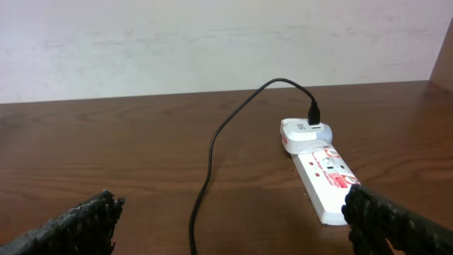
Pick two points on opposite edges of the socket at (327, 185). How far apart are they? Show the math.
True size: about 6.4 cm
Edges: (309, 194), (352, 174)
Size in the image = sqrt((352 - 309)^2 + (194 - 174)^2) = 47 px
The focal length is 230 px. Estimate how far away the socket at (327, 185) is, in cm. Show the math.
Depth = focal length * true size / size in the image = 230 * 6.4 / 47 = 31.3 cm
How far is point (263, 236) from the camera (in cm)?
25.5
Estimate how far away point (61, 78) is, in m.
0.585
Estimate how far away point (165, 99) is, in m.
0.587
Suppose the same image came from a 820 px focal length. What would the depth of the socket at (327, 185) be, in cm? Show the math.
Depth = focal length * true size / size in the image = 820 * 6.4 / 47 = 111.7 cm
